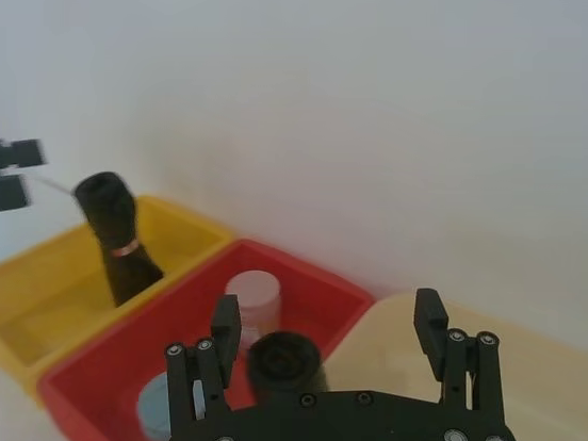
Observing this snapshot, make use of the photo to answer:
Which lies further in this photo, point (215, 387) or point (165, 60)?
point (165, 60)

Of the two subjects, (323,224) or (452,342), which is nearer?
(452,342)

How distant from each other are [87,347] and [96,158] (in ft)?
1.163

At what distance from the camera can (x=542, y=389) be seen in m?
0.355

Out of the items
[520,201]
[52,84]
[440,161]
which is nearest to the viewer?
[520,201]

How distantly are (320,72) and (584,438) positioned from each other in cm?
37.4

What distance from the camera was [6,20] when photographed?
581 millimetres

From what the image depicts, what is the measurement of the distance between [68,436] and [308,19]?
35.8 cm

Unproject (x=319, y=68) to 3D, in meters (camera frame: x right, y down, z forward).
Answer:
(0.021, -0.129, 0.353)

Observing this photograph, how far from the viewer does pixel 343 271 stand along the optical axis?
0.448m

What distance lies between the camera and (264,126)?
16.40 inches

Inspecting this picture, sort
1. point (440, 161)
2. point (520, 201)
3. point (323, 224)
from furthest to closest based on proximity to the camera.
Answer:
point (323, 224), point (440, 161), point (520, 201)

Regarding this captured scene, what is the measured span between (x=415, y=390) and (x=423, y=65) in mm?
286

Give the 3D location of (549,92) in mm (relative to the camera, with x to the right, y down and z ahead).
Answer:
(162, -82, 256)

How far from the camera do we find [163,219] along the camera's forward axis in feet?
1.798

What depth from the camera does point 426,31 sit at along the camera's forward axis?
0.286 meters

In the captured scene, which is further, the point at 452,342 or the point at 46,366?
the point at 46,366

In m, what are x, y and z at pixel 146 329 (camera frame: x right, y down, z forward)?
(-0.137, 0.102, 0.397)

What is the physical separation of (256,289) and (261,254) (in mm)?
73

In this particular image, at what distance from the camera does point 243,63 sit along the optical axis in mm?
393

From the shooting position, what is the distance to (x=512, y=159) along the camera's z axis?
0.292 metres

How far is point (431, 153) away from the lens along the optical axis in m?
0.330

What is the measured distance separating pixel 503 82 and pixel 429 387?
275 millimetres
